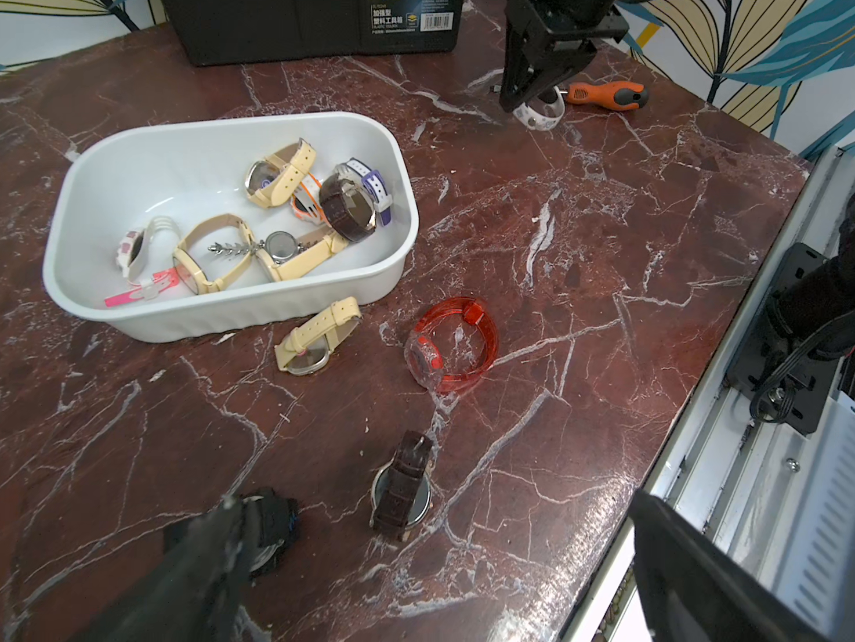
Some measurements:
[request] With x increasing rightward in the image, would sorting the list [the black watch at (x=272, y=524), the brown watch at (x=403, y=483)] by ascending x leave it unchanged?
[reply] yes
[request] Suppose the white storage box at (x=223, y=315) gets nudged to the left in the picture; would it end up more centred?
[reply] no
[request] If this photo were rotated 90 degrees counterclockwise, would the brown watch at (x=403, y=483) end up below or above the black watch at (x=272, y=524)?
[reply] above
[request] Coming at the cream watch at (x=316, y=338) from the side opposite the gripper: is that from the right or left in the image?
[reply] left
